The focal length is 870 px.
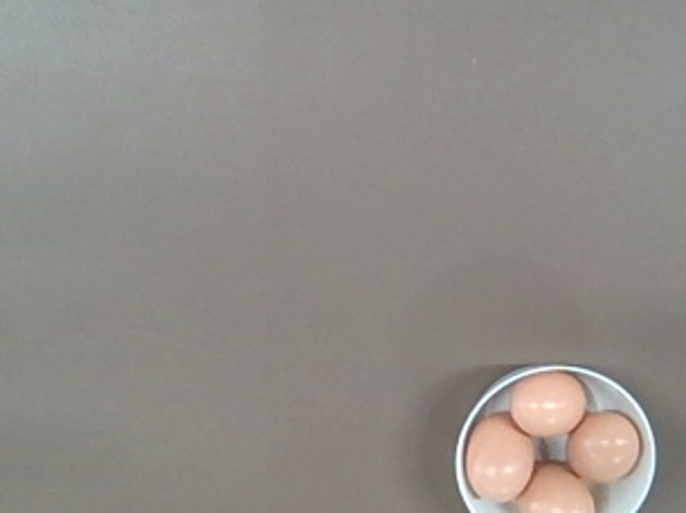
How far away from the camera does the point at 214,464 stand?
571 mm

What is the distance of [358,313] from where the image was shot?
55.0 centimetres

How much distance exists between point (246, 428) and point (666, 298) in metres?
0.28

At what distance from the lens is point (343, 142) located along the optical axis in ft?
1.76

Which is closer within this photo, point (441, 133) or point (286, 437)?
point (441, 133)

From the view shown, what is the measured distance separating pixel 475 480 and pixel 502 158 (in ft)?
0.64

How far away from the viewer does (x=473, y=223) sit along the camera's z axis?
0.54 metres

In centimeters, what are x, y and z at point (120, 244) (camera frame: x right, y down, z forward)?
(-13.9, -0.7, 55.3)

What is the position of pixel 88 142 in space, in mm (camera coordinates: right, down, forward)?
(-155, -69, 544)

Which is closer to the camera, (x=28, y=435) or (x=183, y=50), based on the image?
(x=183, y=50)

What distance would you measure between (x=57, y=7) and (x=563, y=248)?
0.34m

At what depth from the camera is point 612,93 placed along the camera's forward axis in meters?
0.52

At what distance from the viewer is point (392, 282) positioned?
54.6cm

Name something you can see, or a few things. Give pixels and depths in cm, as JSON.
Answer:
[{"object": "bowl", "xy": [554, 460], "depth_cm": 53.3}]

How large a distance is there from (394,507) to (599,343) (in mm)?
171

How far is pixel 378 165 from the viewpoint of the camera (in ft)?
1.76

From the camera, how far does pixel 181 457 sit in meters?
0.57

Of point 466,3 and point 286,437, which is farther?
point 286,437
